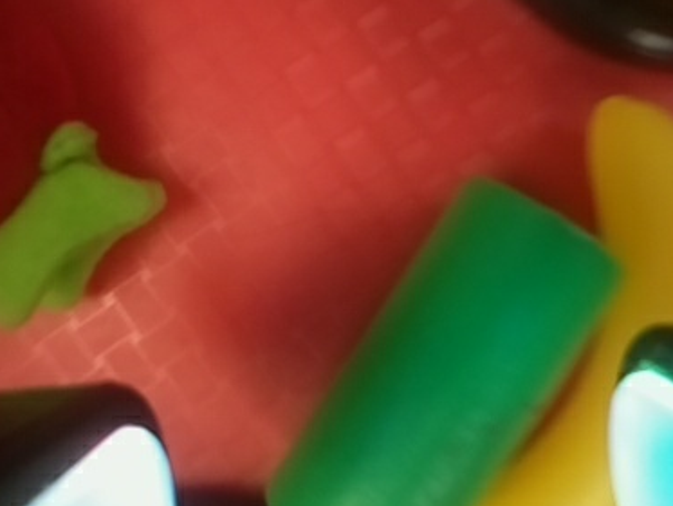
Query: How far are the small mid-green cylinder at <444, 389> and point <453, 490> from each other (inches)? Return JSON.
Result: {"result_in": 0.6}
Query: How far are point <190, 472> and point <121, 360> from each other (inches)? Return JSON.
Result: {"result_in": 1.0}
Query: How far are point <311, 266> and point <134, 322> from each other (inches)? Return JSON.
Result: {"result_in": 1.4}
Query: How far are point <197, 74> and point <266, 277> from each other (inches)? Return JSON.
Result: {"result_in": 1.6}
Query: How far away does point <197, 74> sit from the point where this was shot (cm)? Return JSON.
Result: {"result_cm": 11.1}
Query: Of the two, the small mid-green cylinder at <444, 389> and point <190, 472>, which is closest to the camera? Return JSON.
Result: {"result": "small mid-green cylinder at <444, 389>"}
